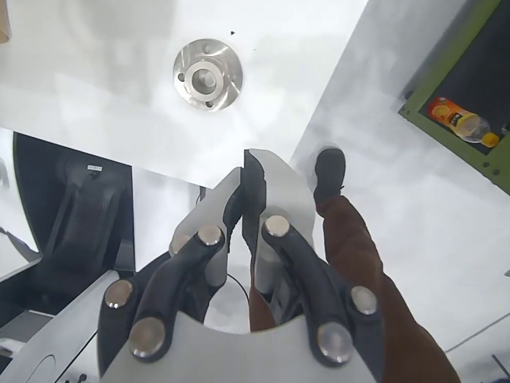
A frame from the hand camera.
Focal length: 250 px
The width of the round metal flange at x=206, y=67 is 5.8 centimetres.
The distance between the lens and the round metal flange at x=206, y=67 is 19.9 centimetres.
